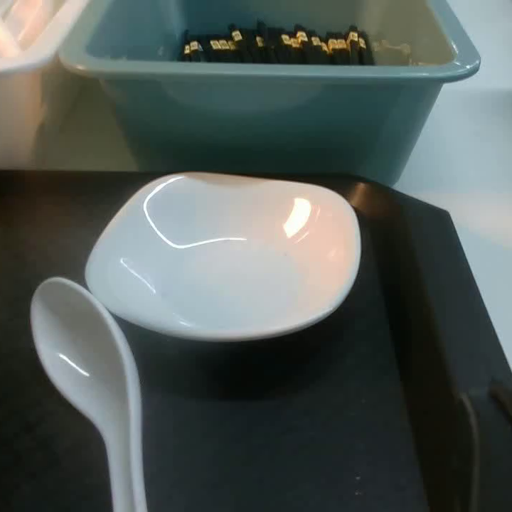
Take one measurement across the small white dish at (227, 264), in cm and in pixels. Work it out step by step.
Real size: about 12.4 cm
Edge pixels: (94, 246), (358, 270)
Size in pixels = sqrt((358 - 94)^2 + (270 - 246)^2) = 265 px
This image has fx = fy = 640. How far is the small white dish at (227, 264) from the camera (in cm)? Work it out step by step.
Depth = focal length * real size / size in pixels = 640 * 12.4 / 265 = 29.9 cm
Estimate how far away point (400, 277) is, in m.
0.31
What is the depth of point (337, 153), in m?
0.40
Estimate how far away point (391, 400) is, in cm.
26.5
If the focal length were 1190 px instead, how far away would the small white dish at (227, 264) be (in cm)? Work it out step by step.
Depth = focal length * real size / size in pixels = 1190 * 12.4 / 265 = 55.7 cm
